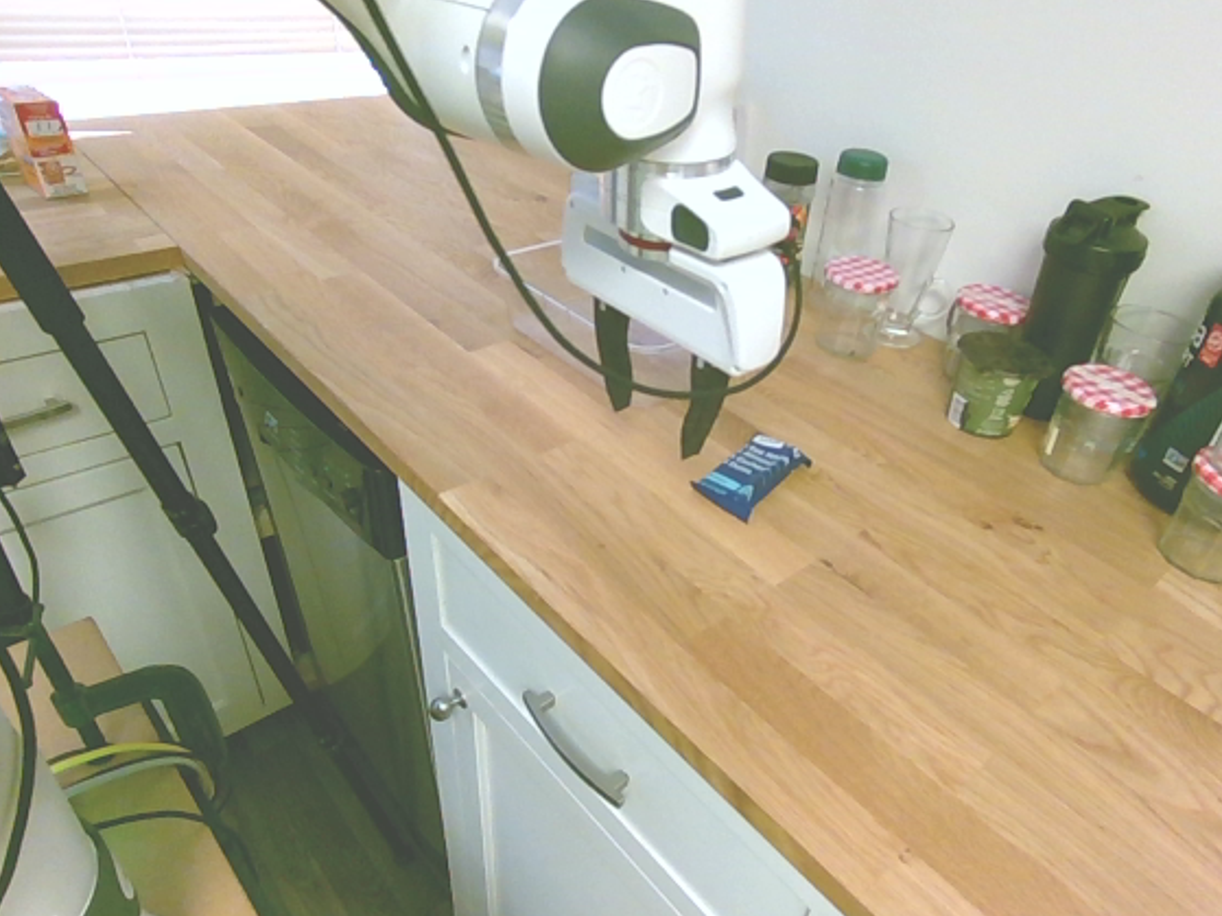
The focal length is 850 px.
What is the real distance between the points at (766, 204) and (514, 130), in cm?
16.4
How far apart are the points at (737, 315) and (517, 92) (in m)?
0.180
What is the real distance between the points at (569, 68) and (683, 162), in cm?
11.9
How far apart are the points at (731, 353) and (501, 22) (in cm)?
22.7
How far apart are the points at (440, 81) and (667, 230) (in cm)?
15.1
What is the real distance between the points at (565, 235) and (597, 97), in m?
0.226
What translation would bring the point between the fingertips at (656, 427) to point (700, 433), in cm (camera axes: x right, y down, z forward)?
3.4, 0.8, -4.2
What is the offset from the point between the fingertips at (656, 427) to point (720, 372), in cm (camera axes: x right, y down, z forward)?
4.7, -3.2, -7.9
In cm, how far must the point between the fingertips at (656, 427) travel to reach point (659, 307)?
11.8
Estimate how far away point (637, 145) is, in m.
0.446
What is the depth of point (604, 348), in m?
0.671
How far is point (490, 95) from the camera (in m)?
0.437
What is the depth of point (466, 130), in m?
0.479
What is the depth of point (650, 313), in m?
0.599
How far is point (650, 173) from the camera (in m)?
0.516
